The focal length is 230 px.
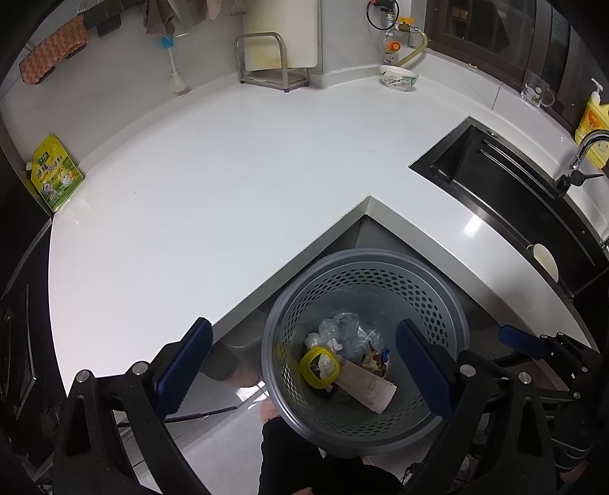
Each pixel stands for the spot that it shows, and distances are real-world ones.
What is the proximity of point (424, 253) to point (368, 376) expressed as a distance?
229 millimetres

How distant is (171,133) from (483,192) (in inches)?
31.96

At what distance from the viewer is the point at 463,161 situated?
49.6cm

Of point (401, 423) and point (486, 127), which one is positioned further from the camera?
point (486, 127)

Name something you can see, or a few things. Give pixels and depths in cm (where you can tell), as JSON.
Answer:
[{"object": "white L-shaped counter", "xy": [228, 183], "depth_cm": 28.7}, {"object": "yellow ring lid", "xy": [319, 368]}, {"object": "metal rack", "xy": [267, 61], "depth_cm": 43.0}, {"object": "grey perforated trash bin", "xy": [365, 263], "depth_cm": 30.5}, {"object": "black sink", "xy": [506, 190]}, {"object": "paper slip", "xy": [371, 388], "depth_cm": 32.8}]

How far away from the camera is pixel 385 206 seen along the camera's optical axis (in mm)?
262

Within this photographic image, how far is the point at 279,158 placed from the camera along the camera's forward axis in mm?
309

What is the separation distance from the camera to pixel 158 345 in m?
0.180

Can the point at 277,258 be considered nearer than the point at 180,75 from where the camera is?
Yes

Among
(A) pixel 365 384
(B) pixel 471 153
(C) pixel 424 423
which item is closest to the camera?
(C) pixel 424 423

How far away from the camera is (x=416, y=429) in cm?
18.9

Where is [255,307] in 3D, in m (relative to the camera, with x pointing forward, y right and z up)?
(0.231, -0.050, -0.053)

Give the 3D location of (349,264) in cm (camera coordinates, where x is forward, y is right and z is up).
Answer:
(30.5, 5.9, -1.2)

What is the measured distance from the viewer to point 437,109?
440mm

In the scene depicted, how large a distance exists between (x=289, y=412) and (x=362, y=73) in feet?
2.566

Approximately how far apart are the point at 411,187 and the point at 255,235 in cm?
20.8

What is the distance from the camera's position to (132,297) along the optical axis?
0.204m

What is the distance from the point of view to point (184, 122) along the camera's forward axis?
419 millimetres
